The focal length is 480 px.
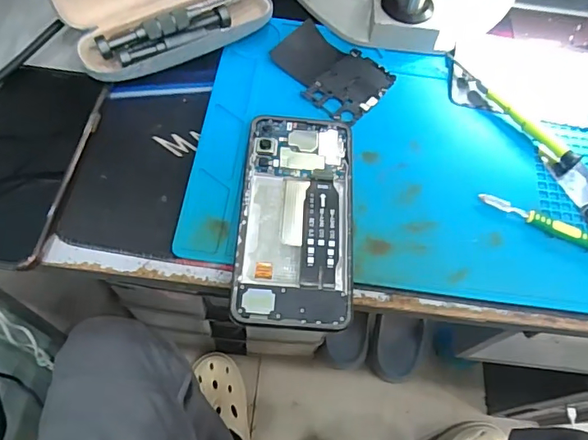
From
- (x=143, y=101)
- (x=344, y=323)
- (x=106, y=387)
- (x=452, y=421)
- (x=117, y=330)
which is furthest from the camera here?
(x=452, y=421)

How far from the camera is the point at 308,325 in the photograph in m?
0.297

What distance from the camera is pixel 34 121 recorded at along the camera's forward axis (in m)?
0.438

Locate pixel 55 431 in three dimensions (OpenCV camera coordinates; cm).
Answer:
(-21.6, 19.2, 43.8)

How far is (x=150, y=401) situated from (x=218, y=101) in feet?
0.980

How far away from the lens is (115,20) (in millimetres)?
395

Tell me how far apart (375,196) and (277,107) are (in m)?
0.105

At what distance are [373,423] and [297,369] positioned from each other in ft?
0.586

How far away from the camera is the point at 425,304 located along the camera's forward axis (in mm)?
323

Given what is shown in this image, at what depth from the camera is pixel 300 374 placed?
968 mm

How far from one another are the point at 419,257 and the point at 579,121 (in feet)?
0.612

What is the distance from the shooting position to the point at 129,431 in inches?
17.36

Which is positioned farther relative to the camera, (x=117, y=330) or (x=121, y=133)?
(x=117, y=330)

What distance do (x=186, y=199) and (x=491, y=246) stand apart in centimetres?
21.7

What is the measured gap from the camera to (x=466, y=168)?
0.365m

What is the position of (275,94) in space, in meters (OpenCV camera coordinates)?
(-0.015, -0.100, 0.384)

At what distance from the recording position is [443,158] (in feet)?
1.209

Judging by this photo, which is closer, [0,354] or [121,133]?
[121,133]

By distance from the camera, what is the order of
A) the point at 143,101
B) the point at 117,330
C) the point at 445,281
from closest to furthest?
the point at 445,281 < the point at 143,101 < the point at 117,330

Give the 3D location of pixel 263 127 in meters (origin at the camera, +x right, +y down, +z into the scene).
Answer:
(-0.023, -0.069, 0.361)

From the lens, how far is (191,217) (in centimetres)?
33.2

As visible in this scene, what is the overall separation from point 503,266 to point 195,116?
25.1cm
